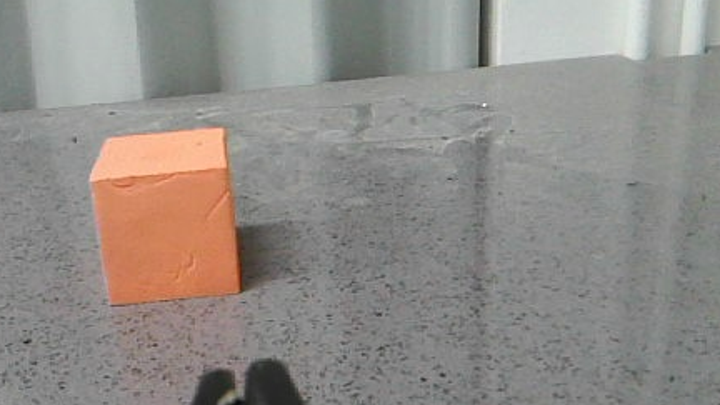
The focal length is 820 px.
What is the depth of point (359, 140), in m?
0.572
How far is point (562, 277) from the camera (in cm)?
36.0
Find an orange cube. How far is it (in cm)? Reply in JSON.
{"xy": [162, 185], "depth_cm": 35.3}
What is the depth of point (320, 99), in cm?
69.1
